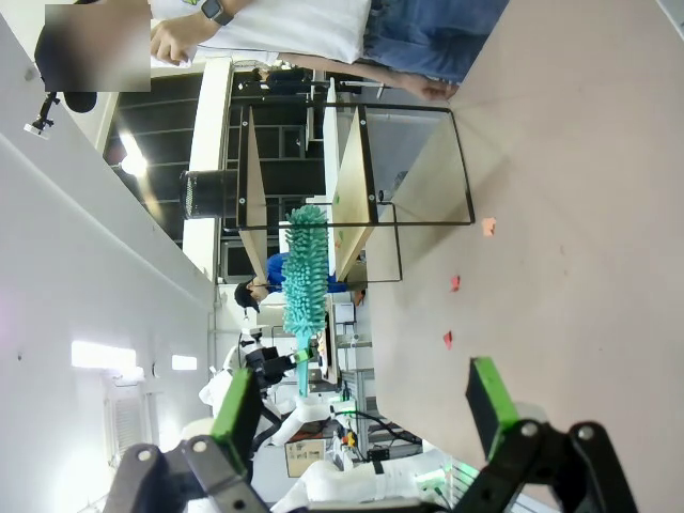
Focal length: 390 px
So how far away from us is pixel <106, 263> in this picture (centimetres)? 258.9 cm
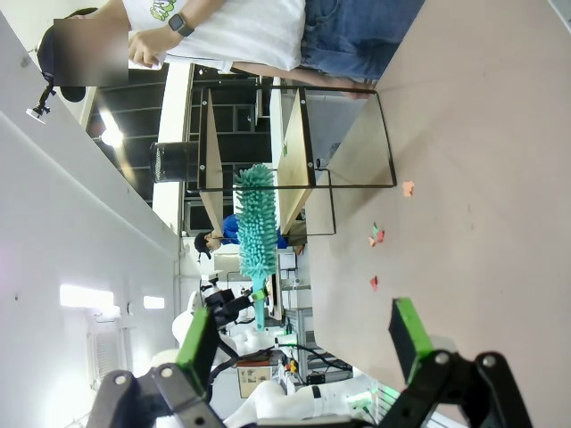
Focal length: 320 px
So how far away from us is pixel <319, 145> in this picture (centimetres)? 220.8 cm
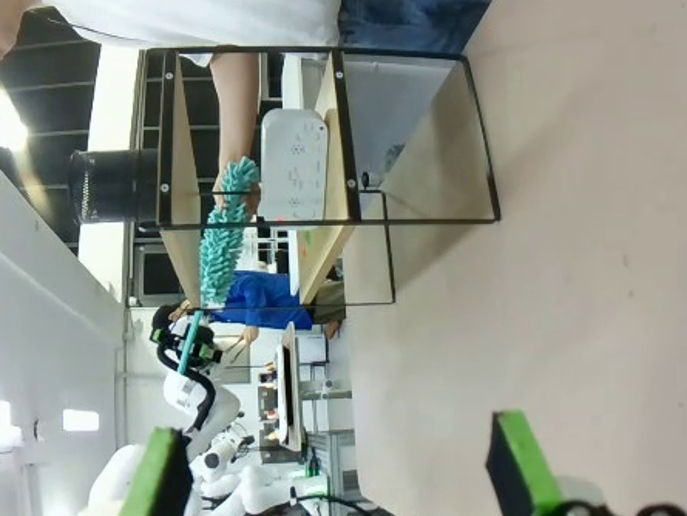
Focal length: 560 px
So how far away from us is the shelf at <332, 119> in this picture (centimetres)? 58.1 cm
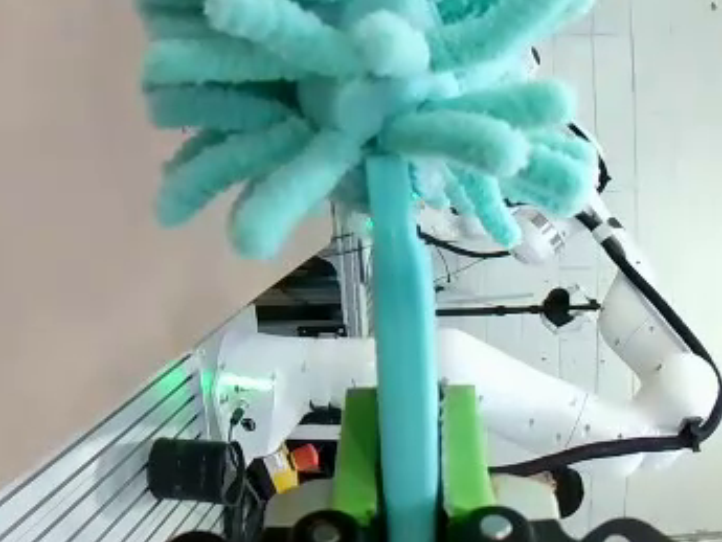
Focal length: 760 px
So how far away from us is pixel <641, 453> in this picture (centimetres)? 93.4 cm
